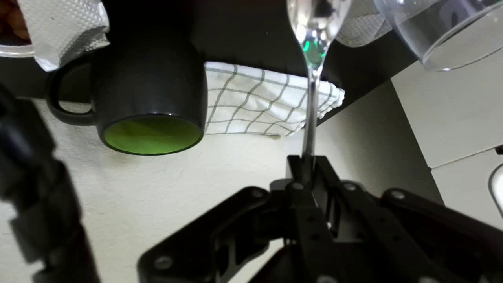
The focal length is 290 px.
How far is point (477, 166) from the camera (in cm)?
45.7
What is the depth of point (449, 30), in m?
0.184
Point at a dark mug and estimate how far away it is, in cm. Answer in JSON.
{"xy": [147, 75], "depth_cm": 22.8}
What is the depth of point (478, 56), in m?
0.214
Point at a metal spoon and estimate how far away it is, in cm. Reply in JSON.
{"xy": [316, 16], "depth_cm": 14.6}
